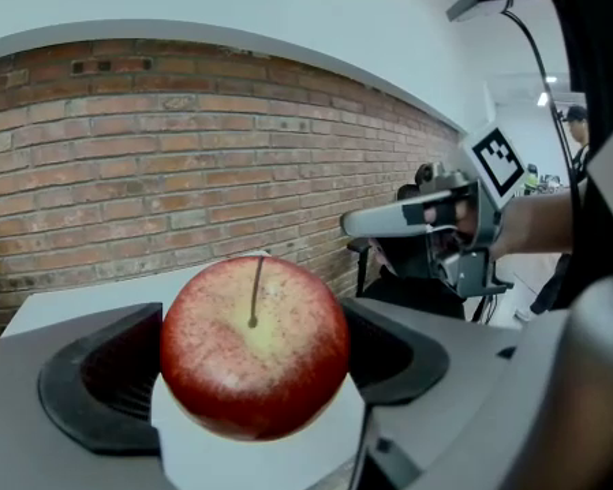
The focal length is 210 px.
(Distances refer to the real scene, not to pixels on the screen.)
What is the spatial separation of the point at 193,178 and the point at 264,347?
0.57 m

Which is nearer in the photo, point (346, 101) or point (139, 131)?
point (139, 131)

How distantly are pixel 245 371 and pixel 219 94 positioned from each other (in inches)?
25.89

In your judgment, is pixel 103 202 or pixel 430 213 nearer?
pixel 430 213

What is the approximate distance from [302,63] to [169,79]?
1.610 ft

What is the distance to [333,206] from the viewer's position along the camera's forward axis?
36.37 inches

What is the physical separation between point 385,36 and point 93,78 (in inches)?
45.62

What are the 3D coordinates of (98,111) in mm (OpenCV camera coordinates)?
(-492, -318, 268)

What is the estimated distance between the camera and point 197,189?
516 millimetres

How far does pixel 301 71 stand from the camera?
0.60 m

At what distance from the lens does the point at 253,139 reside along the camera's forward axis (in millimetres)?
579

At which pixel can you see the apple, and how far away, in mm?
(253, 346), 71 mm

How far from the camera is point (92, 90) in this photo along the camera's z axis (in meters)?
0.23

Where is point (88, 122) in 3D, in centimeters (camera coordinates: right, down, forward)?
(-51.6, -28.7, 26.0)

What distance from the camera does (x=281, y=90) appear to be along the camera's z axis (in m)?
0.58

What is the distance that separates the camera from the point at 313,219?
2.828 ft

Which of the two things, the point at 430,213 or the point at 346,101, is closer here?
the point at 430,213

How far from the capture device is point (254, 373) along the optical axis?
68 millimetres
